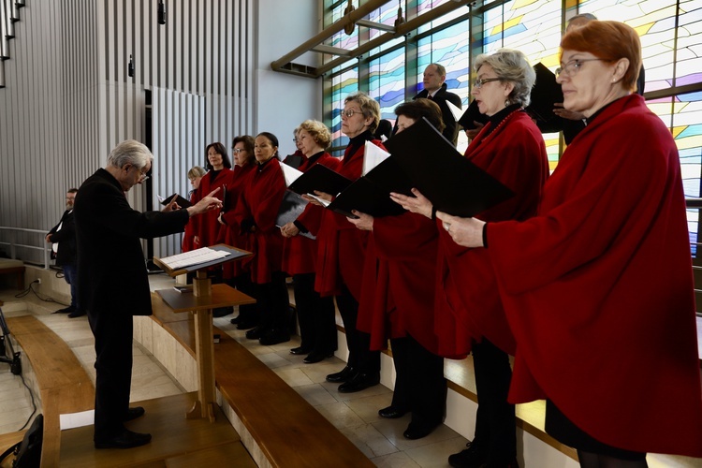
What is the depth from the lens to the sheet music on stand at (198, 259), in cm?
239.2
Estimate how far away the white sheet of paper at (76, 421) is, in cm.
282.6
